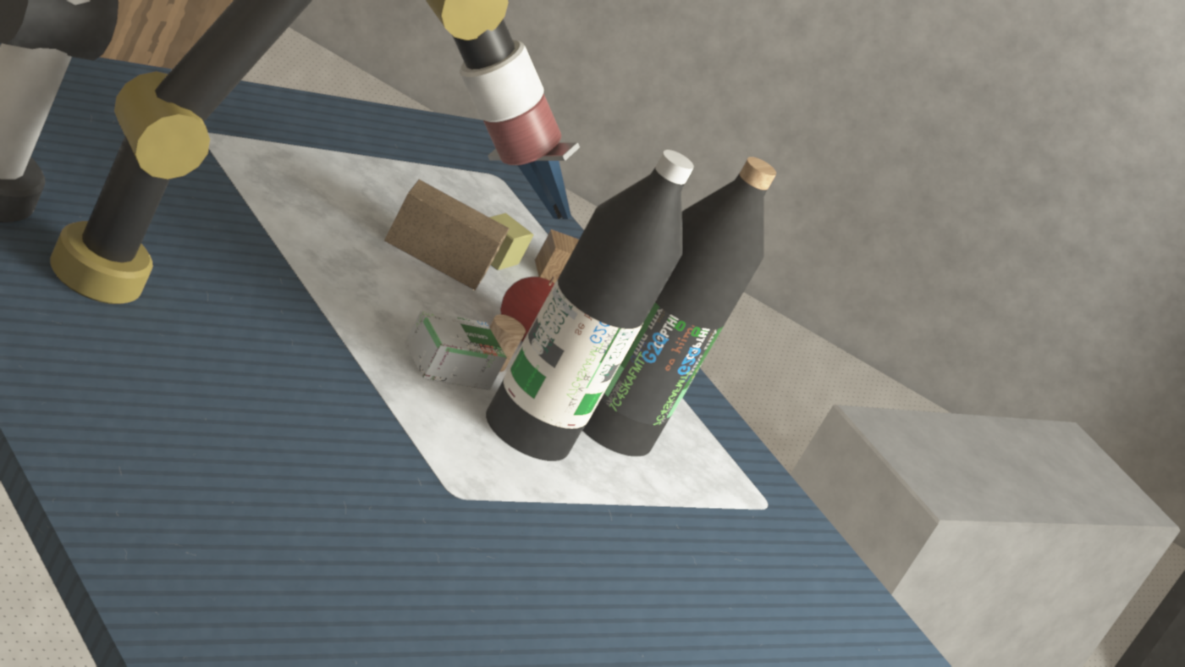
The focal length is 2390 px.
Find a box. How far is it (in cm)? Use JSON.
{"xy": [455, 350], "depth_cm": 223.5}
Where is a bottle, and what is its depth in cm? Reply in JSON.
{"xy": [592, 315], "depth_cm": 214.4}
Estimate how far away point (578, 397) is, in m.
2.186
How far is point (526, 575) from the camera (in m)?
2.042
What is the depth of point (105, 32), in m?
2.063
